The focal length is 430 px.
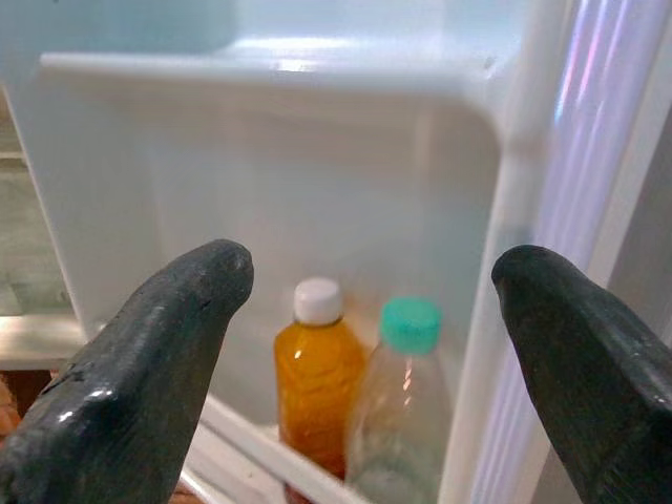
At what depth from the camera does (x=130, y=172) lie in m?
0.349

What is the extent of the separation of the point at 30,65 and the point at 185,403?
0.310 metres

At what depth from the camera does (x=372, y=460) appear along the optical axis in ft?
0.756

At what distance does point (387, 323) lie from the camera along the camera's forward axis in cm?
20.8

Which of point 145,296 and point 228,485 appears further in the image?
point 228,485

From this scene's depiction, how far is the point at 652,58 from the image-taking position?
104 mm

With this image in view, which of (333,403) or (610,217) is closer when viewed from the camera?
(610,217)

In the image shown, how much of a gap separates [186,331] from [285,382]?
214 millimetres

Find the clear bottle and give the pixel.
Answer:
(401, 404)

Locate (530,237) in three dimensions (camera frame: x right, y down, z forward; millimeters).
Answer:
(62, -3, 131)

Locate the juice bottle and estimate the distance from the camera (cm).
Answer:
(316, 373), 25.7 cm

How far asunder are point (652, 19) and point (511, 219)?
5.9 centimetres

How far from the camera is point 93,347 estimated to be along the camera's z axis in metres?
0.062

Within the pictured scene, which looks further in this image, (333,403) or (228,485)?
(228,485)

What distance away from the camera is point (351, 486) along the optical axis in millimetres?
244

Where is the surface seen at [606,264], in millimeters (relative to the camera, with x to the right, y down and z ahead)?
(91, 6, 137)

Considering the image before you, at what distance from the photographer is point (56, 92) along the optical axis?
0.294 meters

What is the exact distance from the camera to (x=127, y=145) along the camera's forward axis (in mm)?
338

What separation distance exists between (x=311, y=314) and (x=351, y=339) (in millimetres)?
30
